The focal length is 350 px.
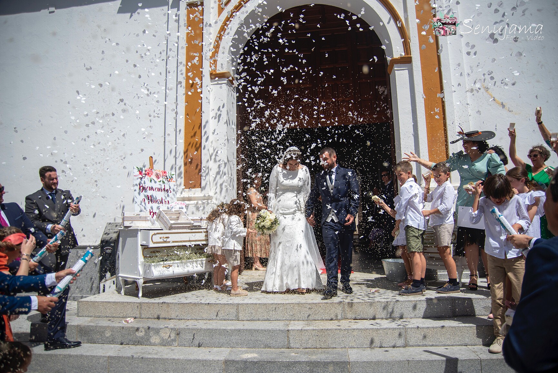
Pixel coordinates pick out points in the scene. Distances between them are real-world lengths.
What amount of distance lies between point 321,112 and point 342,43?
1.78 m

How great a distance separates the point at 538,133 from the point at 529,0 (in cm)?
237

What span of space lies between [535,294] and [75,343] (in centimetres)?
444

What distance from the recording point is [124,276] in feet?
17.1

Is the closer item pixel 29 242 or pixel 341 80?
pixel 29 242

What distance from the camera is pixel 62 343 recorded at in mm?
3928

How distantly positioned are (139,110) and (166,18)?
202 cm

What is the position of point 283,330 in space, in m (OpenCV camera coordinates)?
(0.05, 1.50, 3.70)

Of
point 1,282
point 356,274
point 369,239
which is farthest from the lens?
point 369,239

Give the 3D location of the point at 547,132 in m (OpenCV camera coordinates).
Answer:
(3.02, -0.60, 3.98)

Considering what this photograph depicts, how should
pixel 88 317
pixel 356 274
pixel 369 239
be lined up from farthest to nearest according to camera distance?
pixel 369 239, pixel 356 274, pixel 88 317

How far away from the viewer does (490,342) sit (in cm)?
355

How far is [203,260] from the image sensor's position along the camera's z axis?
545 centimetres

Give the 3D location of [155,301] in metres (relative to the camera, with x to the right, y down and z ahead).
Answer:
(-1.60, 1.48, 4.57)

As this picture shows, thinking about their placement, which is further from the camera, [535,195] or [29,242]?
[535,195]

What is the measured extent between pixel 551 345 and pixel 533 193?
322 centimetres

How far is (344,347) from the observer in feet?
11.8

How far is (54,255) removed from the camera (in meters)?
4.34

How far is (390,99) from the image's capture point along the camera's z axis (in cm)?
699

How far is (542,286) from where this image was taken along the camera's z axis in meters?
1.15

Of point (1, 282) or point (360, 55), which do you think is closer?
point (1, 282)

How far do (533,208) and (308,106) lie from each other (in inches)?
221

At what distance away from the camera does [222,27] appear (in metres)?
7.14
